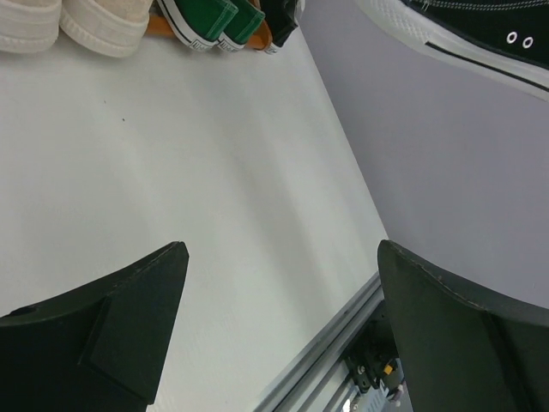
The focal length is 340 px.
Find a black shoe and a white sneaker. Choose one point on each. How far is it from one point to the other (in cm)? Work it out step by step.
Black shoe: pixel (279, 12), depth: about 59.4 cm
White sneaker: pixel (109, 27), depth: about 30.6 cm
Difference across the image: about 24.0 cm
Depth difference = 59.4 - 30.6 = 28.8 cm
Distance = sqrt(difference across the image^2 + depth difference^2) = sqrt(24.0^2 + 28.8^2) = 37.5 cm
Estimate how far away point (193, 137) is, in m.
0.422
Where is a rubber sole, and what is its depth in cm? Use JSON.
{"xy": [420, 33], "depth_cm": 28.0}
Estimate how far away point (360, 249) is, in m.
0.665
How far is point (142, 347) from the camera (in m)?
0.103
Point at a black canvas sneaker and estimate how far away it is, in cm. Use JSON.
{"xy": [498, 38], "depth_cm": 27.8}
